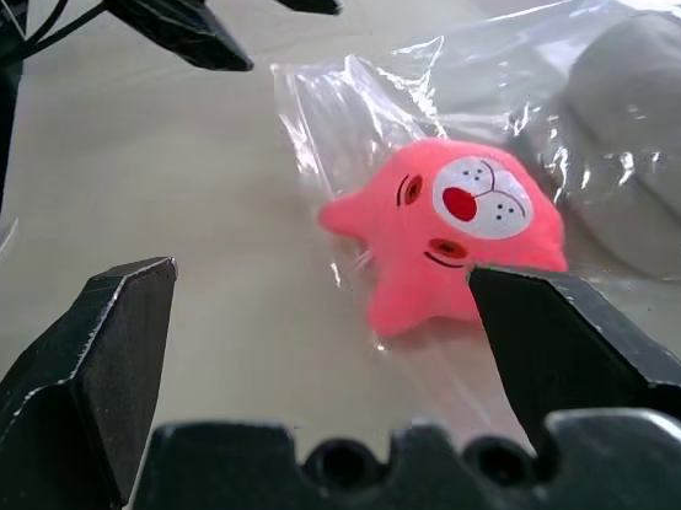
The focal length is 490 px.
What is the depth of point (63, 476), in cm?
6.0
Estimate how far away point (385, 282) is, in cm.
20.6
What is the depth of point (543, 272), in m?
0.081
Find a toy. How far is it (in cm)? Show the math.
Location: (454, 232)
Opposite edges: (375, 272), (533, 180)
Size in the image = √((533 − 375)² + (272 − 180)²) = 183 px
True size ≈ 7.4 cm
Depth = focal length × true size / size in the image = 490 × 7.4 / 183 = 19.8 cm
